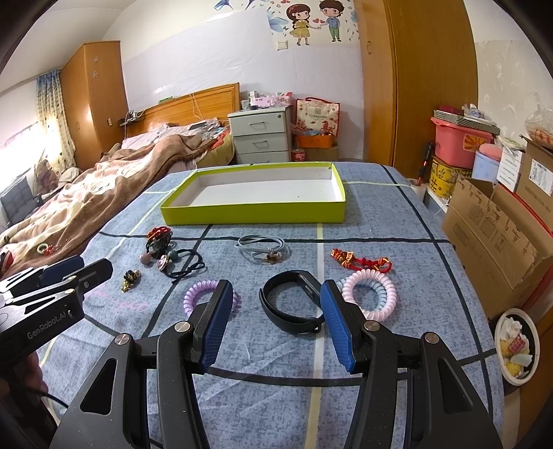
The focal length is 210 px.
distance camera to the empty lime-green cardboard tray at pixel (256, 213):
27.8 cm
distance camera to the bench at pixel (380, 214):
27.9 cm
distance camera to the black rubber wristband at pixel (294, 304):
18.2 cm
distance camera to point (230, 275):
21.7 cm
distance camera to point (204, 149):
116.8 cm
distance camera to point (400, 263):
20.1 cm
